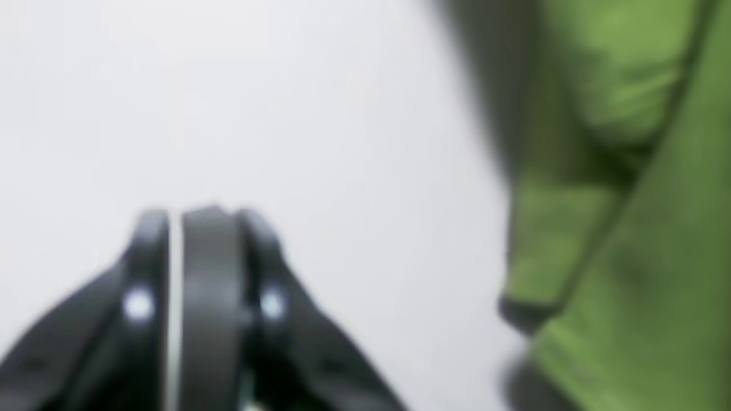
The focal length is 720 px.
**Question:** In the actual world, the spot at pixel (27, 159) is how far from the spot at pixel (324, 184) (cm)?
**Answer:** I get 7.2 cm.

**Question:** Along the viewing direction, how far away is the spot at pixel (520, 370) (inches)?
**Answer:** It's 7.2 in away.

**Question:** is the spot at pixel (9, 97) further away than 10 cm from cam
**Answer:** Yes.

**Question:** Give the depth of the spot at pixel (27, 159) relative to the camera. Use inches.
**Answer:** It's about 6.5 in away.

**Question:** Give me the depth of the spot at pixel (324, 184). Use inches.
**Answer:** 6.8 in, roughly.

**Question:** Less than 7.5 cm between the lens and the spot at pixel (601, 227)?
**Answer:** No.

